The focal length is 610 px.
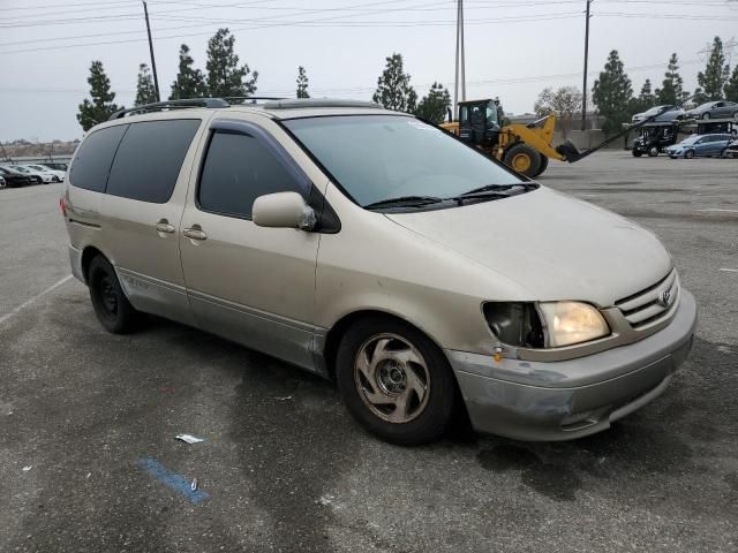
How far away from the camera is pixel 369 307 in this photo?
2873 millimetres

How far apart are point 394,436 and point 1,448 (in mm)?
2122

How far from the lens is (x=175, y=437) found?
3.29 m

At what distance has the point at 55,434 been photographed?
3381mm

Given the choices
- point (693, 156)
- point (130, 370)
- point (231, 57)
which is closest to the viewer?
point (130, 370)

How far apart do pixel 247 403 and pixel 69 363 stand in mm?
1694

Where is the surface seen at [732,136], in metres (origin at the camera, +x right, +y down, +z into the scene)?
(18.89, -7.27, 31.44)

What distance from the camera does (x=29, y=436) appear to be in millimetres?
3381

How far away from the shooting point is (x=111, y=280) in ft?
15.9

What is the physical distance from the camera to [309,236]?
313cm

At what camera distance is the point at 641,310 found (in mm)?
2693

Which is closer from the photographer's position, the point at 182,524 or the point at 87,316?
the point at 182,524

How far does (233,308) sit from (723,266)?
534 cm

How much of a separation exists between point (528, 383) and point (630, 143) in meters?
59.8

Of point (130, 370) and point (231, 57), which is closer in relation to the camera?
point (130, 370)

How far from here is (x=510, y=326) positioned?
2527 millimetres

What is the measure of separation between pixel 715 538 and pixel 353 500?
4.68 ft

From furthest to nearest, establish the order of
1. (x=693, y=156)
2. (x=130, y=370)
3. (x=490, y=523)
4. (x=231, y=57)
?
(x=231, y=57)
(x=693, y=156)
(x=130, y=370)
(x=490, y=523)

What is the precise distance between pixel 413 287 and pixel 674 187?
1459 cm

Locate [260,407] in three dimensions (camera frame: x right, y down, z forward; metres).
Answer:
(-0.65, 0.78, 3.60)

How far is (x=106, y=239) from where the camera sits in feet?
15.3

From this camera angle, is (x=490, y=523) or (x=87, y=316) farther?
(x=87, y=316)

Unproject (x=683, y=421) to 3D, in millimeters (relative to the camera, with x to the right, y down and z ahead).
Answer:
(1646, 758, 3172)
